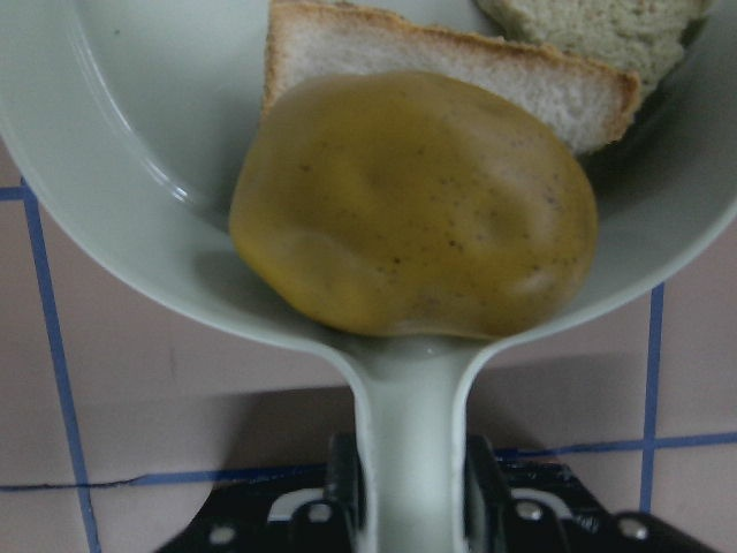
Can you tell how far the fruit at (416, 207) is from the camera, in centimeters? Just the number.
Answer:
11
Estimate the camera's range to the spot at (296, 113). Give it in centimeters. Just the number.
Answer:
12
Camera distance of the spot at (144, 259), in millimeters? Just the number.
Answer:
141
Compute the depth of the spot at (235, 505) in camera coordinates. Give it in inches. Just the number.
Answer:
16
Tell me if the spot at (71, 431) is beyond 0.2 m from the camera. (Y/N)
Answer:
Y
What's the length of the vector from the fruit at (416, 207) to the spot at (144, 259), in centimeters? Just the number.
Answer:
8
